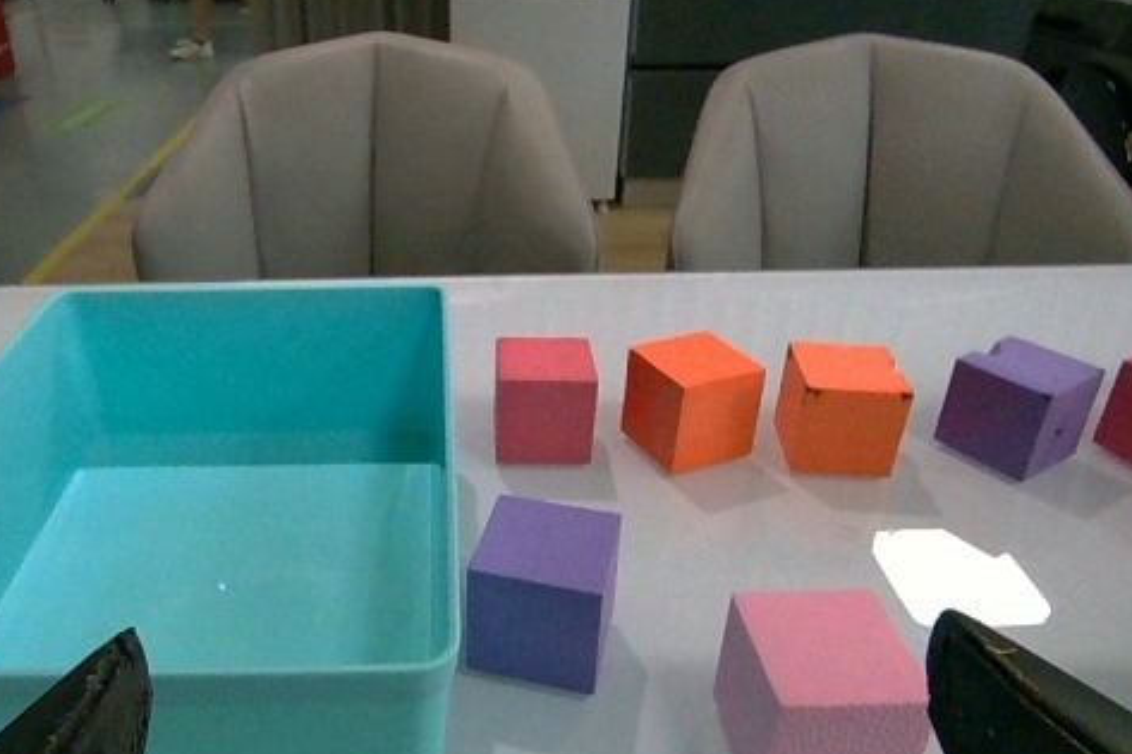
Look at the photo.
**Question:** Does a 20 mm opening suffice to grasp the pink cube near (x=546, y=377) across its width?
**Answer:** no

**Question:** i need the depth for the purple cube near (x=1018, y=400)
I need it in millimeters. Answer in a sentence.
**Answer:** The distance from the camera to the purple cube near (x=1018, y=400) is 548 mm.

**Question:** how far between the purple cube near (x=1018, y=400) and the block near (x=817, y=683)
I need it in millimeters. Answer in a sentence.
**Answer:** The 3D distance between the purple cube near (x=1018, y=400) and the block near (x=817, y=683) comes to 304 mm.

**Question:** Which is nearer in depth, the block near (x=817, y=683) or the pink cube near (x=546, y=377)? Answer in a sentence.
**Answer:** In the comparison between the block near (x=817, y=683) and the pink cube near (x=546, y=377), the closer to the camera is the block.

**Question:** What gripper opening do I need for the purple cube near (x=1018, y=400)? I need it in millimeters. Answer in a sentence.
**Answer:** The physical width of the purple cube near (x=1018, y=400) comes out to 79 mm.

